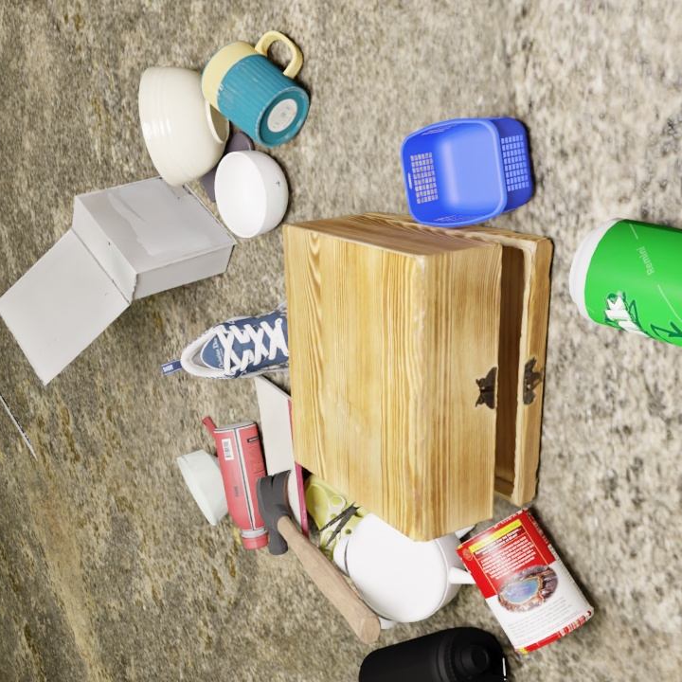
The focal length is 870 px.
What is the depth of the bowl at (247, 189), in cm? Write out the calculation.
Edges: (251, 150), (251, 237)
Physical span ≈ 10.8 cm
Apparent span = 237 − 150 = 87 px
Depth = focal length × physical span ÷ apparent span = 870 × 10.8 ÷ 87 = 108.0 cm
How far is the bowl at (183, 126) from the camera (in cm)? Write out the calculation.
Edges: (179, 67), (179, 186)
Physical span ≈ 14.9 cm
Apparent span = 186 − 67 = 119 px
Depth = focal length × physical span ÷ apparent span = 870 × 14.9 ÷ 119 = 108.9 cm
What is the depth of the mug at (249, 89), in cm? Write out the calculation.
Edges: (269, 31), (268, 147)
Physical span ≈ 13.4 cm
Apparent span = √((269 − 268)² + (147 − 31)²) = 116 px
Depth = focal length × physical span ÷ apparent span = 870 × 13.4 ÷ 116 = 100.5 cm
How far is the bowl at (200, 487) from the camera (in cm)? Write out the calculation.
Edges: (185, 454), (217, 524)
Physical span ≈ 11.7 cm
Apparent span = √((217 − 185)² + (524 − 454)²) = 77 px
Depth = focal length × physical span ÷ apparent span = 870 × 11.7 ÷ 77 = 132.2 cm
